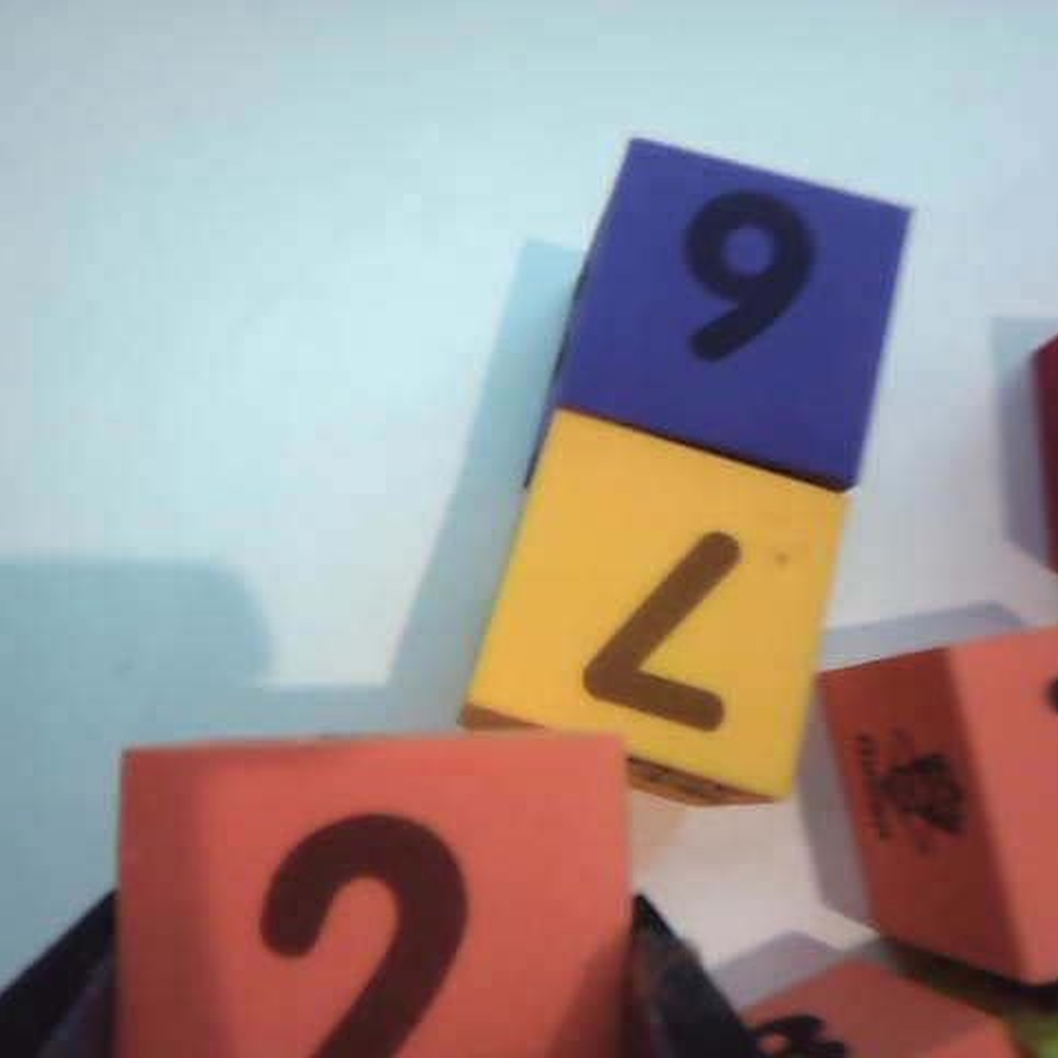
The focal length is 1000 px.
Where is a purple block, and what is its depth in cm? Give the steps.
Location: (728, 318)
Opposite edges: (584, 272), (880, 350)
Span in the image = sqrt((880 - 584)^2 + (350 - 272)^2) = 306 px
True span: about 5.0 cm
Distance from the camera = focal length * true span / span in the image = 1000 * 5.0 / 306 = 16.3 cm
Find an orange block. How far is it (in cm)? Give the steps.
Location: (415, 898)
Opposite edges: (120, 895), (629, 895)
Span in the image = 629 - 120 = 509 px
True span: about 4.6 cm
Distance from the camera = focal length * true span / span in the image = 1000 * 4.6 / 509 = 9.0 cm
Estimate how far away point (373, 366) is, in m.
0.212
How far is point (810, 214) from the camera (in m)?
0.168
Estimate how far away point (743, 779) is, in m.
0.149
